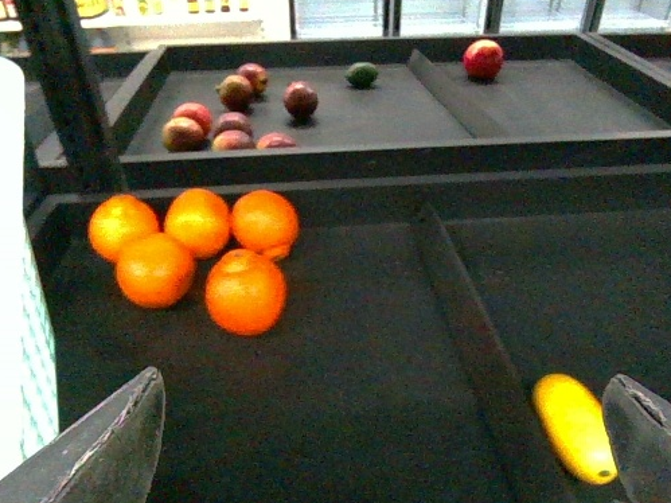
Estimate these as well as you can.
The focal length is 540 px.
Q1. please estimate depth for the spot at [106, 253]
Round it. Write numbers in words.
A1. Seventy centimetres

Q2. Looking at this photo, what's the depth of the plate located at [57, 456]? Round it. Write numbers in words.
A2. Plate not found

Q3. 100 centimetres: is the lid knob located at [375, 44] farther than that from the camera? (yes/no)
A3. Not in this picture

